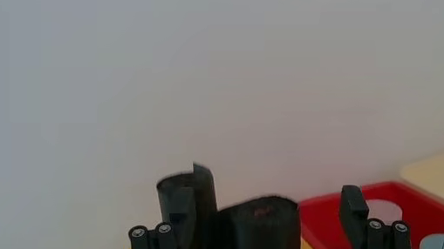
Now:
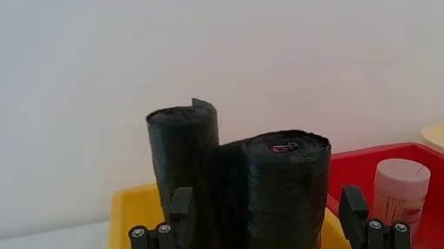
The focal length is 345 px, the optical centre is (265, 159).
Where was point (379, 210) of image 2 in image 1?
hidden
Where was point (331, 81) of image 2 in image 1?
[314, 130]
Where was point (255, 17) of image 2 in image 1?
[243, 82]
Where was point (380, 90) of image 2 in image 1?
[360, 133]
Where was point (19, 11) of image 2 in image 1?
[44, 94]
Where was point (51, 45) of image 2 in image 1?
[69, 119]
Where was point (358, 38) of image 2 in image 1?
[336, 91]
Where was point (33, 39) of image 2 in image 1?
[54, 115]
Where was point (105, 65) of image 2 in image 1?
[115, 132]
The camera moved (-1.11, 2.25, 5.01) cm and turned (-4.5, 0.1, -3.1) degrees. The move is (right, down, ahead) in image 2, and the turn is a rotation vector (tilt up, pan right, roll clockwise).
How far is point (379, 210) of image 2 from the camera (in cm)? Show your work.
Match in image 1: hidden, so can't triangulate
Depth by eye ≈ 32.5 cm
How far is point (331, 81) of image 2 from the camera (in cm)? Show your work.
Match in image 1: (314, 130)
Lens distortion: small
Without the rotation = (314, 130) rotated by (4.5, -0.1, 3.1) degrees = (316, 105)
Disparity in y = 105 - 81 = 24 px
Pixels from centre = 105 - 159 = -54 px
Depth = (focal length * move down - pixels from centre * move ahead) / disparity = (345 * 2.25 - (-54) * 5.01) / 24 = (776.25 - (-270.54)) / 24 = 1046.79 / 24 = 43.6 cm
